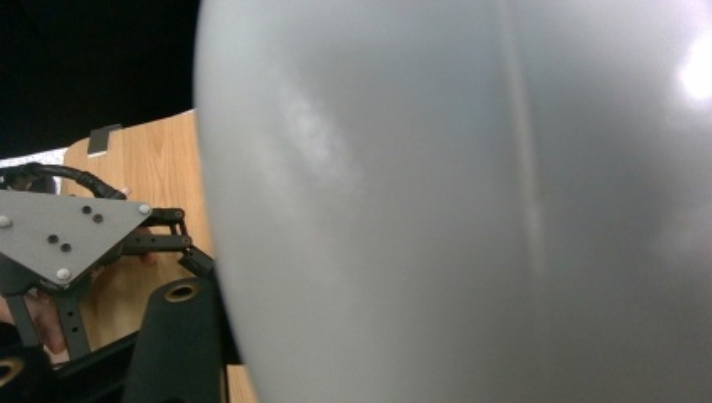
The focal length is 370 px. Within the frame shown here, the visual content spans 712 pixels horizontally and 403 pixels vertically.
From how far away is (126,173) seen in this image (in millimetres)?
397

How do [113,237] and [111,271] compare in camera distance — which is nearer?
[113,237]

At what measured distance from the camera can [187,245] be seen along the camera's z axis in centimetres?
28.5

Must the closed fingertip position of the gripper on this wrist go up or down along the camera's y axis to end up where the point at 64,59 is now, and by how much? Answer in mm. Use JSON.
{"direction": "up", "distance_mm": 389}

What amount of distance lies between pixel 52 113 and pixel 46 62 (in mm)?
162

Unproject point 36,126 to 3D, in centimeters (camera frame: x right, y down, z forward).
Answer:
(-94.5, -22.0, 107.3)

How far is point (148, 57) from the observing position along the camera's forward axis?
1083mm

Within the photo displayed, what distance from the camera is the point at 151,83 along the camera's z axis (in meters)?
1.136

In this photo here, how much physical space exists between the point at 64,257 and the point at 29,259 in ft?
0.046

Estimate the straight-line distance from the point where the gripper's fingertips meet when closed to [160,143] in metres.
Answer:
0.405

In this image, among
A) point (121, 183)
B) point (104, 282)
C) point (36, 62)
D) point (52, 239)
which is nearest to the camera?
point (52, 239)

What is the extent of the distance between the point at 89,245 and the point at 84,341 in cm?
7.0

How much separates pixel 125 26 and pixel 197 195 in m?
0.910

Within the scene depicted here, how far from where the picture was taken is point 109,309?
0.970 ft

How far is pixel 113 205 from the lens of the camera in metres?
0.209

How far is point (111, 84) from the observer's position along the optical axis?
3.554 ft

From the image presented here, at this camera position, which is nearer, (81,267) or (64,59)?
(81,267)

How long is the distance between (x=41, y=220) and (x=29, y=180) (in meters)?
0.053

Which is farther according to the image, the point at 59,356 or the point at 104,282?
the point at 104,282

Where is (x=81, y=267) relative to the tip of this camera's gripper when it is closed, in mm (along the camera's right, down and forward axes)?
(-158, 30, 84)

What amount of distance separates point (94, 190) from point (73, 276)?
5.5 centimetres

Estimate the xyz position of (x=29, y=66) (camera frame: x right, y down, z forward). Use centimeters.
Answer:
(-85.6, -35.4, 95.3)

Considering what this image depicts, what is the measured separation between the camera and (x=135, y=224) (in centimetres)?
21.6

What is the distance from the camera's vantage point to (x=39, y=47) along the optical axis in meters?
0.935

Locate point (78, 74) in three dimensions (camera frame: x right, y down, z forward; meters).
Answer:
(-0.783, -0.357, 1.023)

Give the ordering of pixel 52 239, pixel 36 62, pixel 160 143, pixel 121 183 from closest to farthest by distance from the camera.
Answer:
pixel 52 239, pixel 121 183, pixel 160 143, pixel 36 62
